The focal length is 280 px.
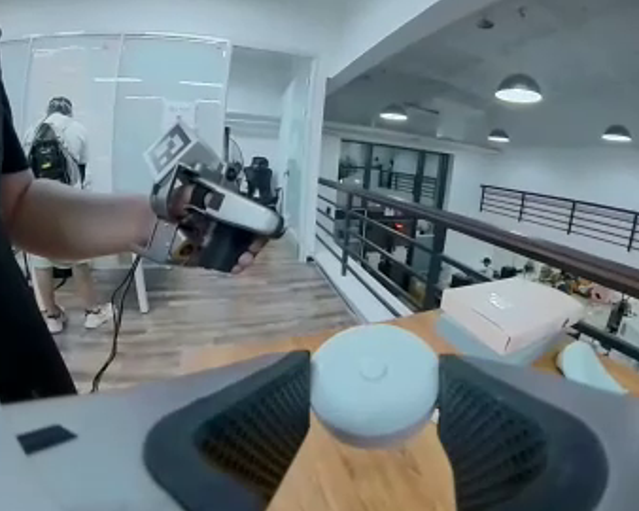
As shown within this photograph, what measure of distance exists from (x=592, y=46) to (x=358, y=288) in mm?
4552

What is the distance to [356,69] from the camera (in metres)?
2.31

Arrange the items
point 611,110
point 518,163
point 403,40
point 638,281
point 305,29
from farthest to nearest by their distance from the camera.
point 518,163 → point 611,110 → point 305,29 → point 403,40 → point 638,281

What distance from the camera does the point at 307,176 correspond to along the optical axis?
295.2 centimetres

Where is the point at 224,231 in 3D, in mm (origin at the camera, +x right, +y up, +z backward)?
(-109, 25, -327)

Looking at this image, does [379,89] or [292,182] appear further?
[379,89]

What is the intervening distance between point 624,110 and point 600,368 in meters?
5.98

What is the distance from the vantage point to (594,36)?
76.09 inches

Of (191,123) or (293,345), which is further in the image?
(191,123)

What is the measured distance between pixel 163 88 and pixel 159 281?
5.850 ft

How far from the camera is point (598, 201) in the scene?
3.94 meters

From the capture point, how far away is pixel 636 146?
2947 mm

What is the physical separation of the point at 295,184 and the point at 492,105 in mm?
5138

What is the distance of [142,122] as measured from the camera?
2.39 meters

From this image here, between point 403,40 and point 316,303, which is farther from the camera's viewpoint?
point 316,303

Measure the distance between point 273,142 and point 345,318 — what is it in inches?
151.67

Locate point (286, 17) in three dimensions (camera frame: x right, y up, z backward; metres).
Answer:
(-0.449, 2.382, -2.364)

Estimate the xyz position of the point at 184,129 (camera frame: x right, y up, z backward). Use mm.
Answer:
(-163, 140, -309)

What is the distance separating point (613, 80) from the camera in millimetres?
2589

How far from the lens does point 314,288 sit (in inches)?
107.71

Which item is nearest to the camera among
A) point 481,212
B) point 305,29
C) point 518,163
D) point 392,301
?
point 392,301

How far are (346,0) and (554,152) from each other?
5460 millimetres

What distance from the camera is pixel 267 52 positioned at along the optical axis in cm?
253.4
